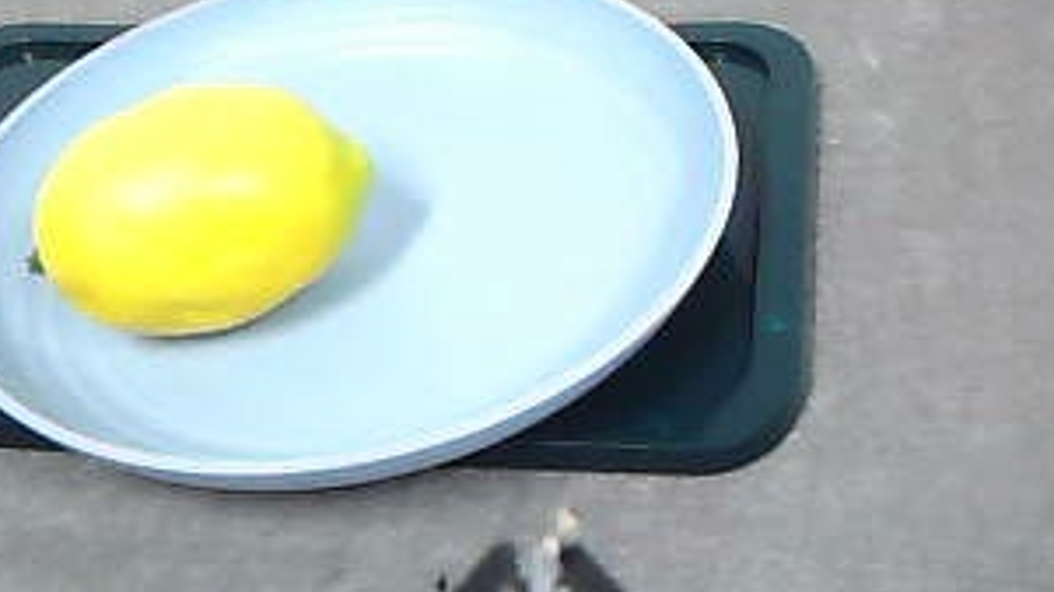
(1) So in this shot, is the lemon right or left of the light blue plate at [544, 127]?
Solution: left
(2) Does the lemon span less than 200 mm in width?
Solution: Yes.
